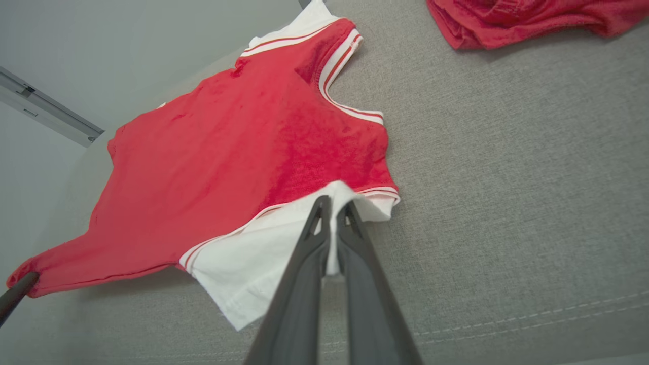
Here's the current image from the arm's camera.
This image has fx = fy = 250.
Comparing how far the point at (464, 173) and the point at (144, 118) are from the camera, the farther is the point at (144, 118).
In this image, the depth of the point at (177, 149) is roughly 13.2 in.
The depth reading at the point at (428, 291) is 6.5 in.
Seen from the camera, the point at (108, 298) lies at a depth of 11.1 in.
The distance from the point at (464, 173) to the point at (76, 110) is 52.3 in.
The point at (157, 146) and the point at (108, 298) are 8.1 in apart.
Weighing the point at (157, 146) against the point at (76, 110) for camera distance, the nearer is the point at (157, 146).
